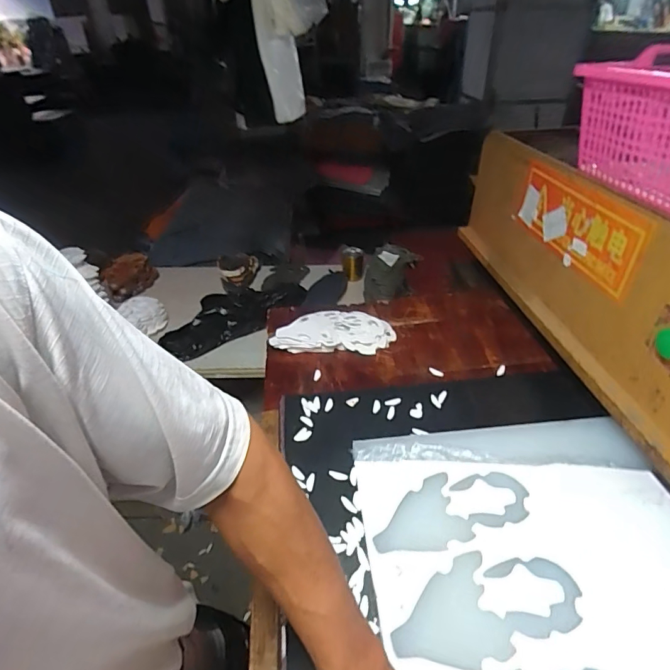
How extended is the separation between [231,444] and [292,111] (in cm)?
95.3

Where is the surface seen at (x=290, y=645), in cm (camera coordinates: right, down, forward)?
(-5.0, 35.1, 49.1)

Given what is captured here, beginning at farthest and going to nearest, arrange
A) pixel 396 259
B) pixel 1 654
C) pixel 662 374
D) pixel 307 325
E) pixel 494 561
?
pixel 396 259
pixel 307 325
pixel 662 374
pixel 494 561
pixel 1 654

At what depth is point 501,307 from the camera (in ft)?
3.372

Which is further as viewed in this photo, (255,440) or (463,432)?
(463,432)

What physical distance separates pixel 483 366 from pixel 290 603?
2.051ft

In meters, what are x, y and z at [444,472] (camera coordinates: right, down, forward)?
(0.161, 0.202, 0.636)

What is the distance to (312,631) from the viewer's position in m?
0.360

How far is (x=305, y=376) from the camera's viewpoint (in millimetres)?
870

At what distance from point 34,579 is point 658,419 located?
70.8cm

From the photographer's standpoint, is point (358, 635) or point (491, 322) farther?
point (491, 322)

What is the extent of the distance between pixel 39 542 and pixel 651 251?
0.715 metres

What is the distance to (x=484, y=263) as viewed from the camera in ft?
3.426

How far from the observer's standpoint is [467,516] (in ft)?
1.893

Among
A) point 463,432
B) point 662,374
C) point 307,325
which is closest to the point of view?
point 662,374

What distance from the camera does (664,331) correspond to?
56.2 cm

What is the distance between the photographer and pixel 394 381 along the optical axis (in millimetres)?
846

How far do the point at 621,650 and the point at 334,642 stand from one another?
32.2cm

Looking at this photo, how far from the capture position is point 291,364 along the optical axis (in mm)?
916

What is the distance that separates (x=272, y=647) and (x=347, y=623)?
0.543 feet

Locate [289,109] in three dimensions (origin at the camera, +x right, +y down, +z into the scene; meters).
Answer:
(-0.110, -0.545, 1.050)

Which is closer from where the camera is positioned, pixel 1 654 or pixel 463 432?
pixel 1 654

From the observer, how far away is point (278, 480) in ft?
1.229
